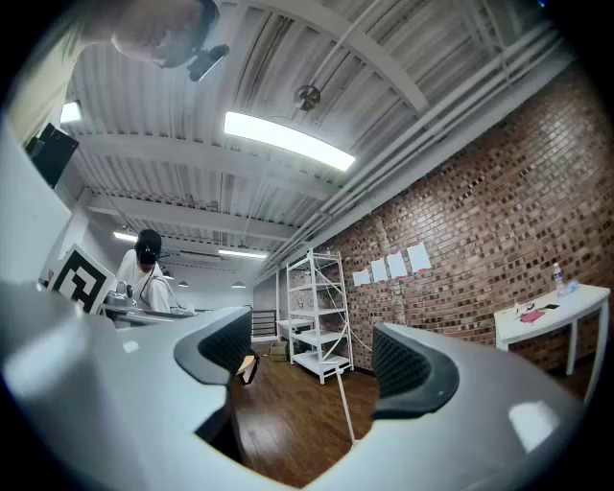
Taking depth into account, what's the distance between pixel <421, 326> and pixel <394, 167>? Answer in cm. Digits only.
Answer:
185.5
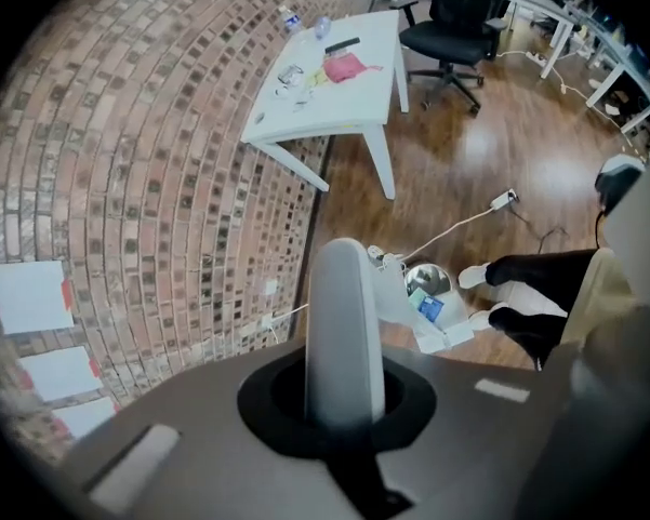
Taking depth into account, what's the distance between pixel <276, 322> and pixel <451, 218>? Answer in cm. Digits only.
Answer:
140.5
